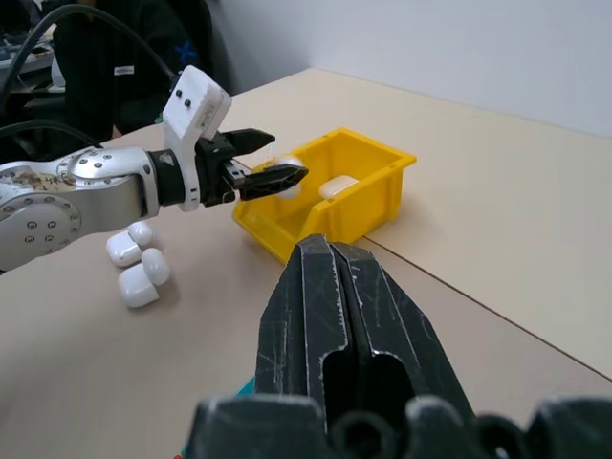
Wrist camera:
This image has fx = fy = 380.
camera-to-surface at (596,112) distance ... 20 in
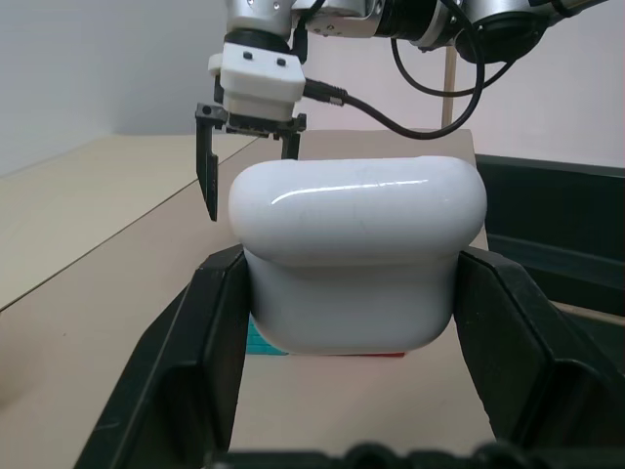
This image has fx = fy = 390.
camera-to-surface at (177,180) distance ... 22 in
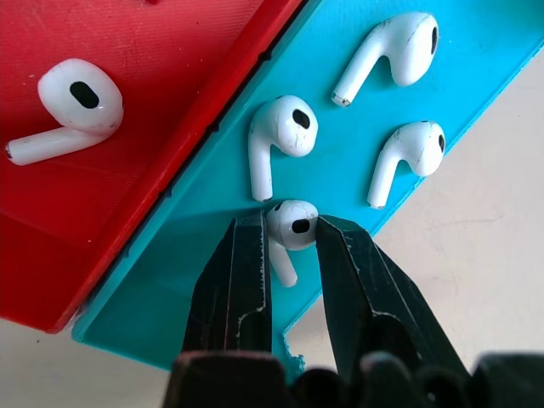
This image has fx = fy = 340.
camera-to-surface at (64,102) distance ... 3 in
